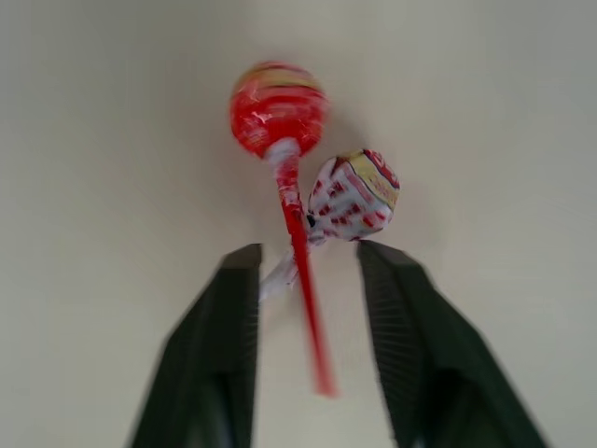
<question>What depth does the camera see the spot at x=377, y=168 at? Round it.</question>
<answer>10 cm</answer>
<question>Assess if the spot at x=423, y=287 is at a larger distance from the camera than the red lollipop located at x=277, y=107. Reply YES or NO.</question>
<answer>NO</answer>
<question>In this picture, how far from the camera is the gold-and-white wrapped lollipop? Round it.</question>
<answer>10 cm</answer>
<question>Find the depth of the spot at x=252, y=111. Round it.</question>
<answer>10 cm</answer>
